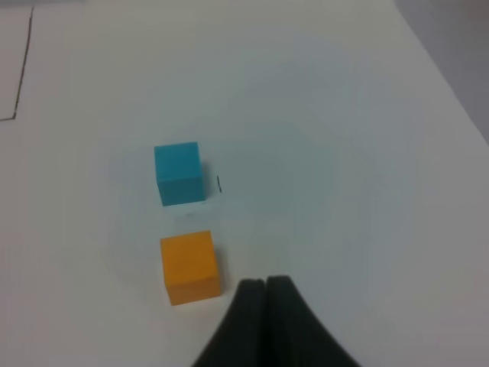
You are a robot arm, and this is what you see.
the blue cube at pixel (177, 160), width
[1] 1.5 centimetres
[2] 3.9 centimetres
[3] 2.5 centimetres
Answer:
[2]
Please work out how wide the orange cube at pixel (191, 271) is.
[1] 4.0 centimetres
[2] 2.3 centimetres
Answer:
[1]
depth from camera for the blue cube at pixel (177, 160)
[1] 41.1 centimetres
[2] 28.3 centimetres
Answer:
[1]
Guess how far the orange cube at pixel (191, 271) is from the lens.
[1] 19.1 centimetres
[2] 34.7 centimetres
Answer:
[2]
